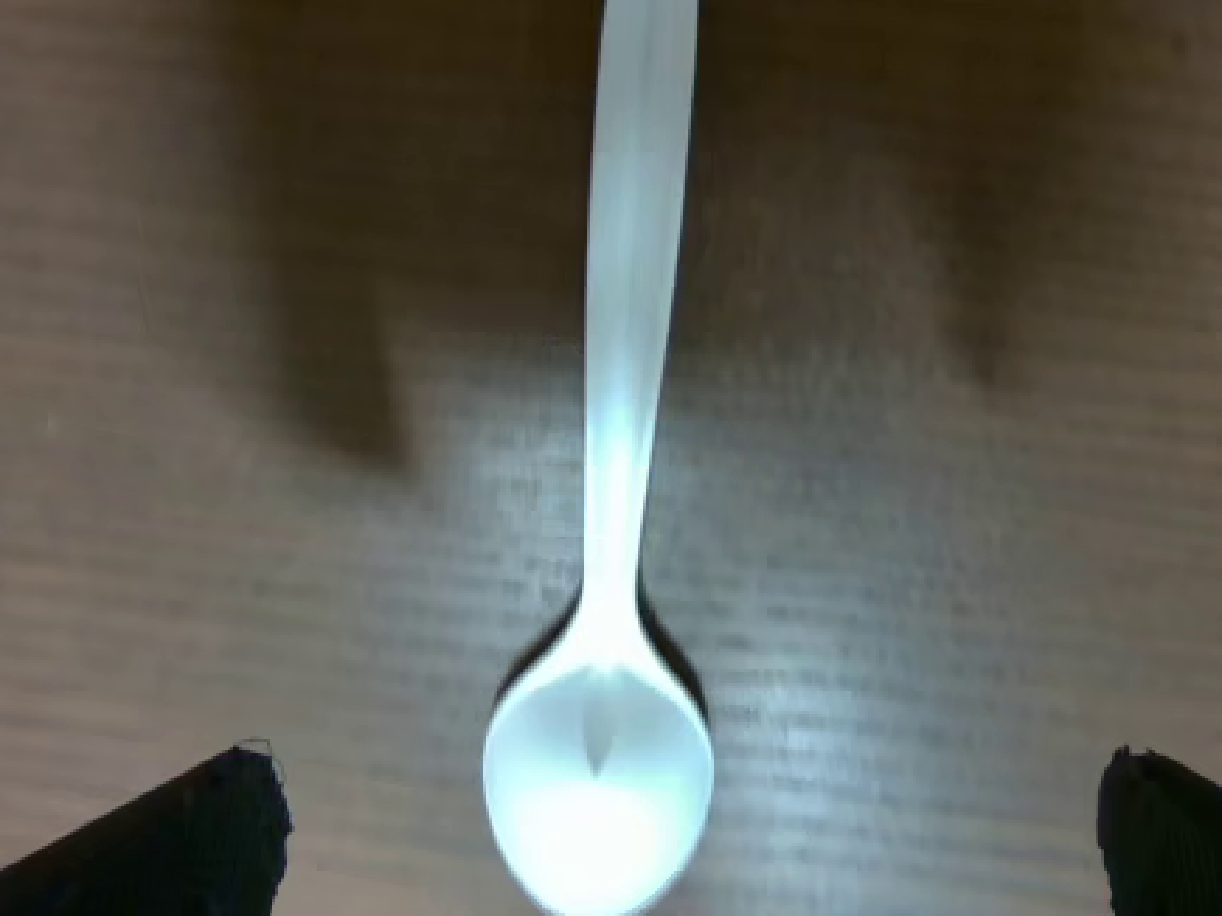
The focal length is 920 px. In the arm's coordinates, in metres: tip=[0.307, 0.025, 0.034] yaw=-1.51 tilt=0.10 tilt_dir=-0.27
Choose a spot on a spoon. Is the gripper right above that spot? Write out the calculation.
Spoon: at (599, 754)
Going straight down, the gripper lands at: (668, 591)
Gap right in the image ≈ -0.011 m
Gap up in the image ≈ -0.025 m
Image right, in the arm's axes = (cos(yaw), sin(yaw)) = (cos(-1.51), sin(-1.51)) = (0.061, -0.998)
Image up, in the arm's axes = (-sin(yaw), cos(yaw)) = (0.998, 0.061)
Move = gap right × image right + gap up × image up = -0.011 × (0.061, -0.998) + (-0.025) × (0.998, 0.061) = (-0.026, 0.009) m
New position = tip + move = (0.307, 0.025) + (-0.026, 0.009) = (0.281, 0.034) m
Length of the move = √((-0.026)² + 0.009²) = 0.028 m
Lined up (within 0.02 m)? 0.028 ≥ 0.02, so no
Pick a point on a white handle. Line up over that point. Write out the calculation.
White handle: at (636, 153)
Going straight down, the gripper lands at: (668, 591)
Gap right in the image ≈ -0.004 m
Gap up in the image ≈ 0.063 m
Image right, in the arm's axes = (cos(yaw), sin(yaw)) = (cos(-1.51), sin(-1.51)) = (0.061, -0.998)
Image up, in the arm's axes = (-sin(yaw), cos(yaw)) = (0.998, 0.061)
Move = gap right × image right + gap up × image up = -0.004 × (0.061, -0.998) + 0.063 × (0.998, 0.061) = (0.063, 0.008) m
New position = tip + move = (0.307, 0.025) + (0.063, 0.008) = (0.370, 0.033) m
Length of the move = √(0.063² + 0.008²) = 0.064 m
Lined up to begin with (within 0.02 m)? 0.064 ≥ 0.02, so no
